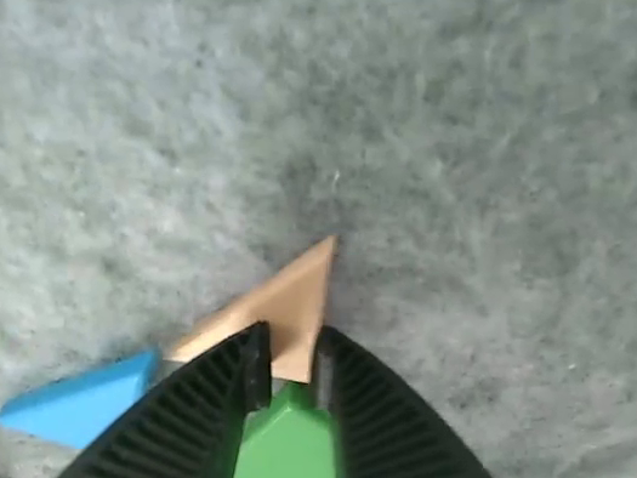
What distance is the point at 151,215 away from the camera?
4.26 inches

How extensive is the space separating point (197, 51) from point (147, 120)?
1.6cm

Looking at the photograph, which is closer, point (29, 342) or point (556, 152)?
point (556, 152)

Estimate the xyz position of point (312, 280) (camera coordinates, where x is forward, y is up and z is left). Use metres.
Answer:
(0.110, -0.008, 0.001)

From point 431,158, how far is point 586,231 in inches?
1.36

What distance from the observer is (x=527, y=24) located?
9.0cm

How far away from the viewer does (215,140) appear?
101mm

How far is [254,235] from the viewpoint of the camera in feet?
0.359

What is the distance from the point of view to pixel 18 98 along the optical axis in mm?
99

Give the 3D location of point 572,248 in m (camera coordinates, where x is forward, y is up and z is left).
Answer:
(0.108, -0.002, -0.050)

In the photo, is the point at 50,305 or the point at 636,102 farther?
the point at 50,305

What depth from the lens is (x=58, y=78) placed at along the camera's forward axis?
0.318ft

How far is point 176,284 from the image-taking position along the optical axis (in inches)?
4.54

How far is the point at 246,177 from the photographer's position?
10.4 cm

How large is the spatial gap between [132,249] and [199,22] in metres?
0.047

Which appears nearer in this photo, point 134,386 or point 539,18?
point 539,18

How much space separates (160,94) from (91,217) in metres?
0.030

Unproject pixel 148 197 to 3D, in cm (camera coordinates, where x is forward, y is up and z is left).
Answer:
(10.6, 0.8, 3.3)

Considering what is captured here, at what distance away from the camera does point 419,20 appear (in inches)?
3.55

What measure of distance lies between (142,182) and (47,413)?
0.060m

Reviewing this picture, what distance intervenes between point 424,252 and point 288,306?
0.099ft
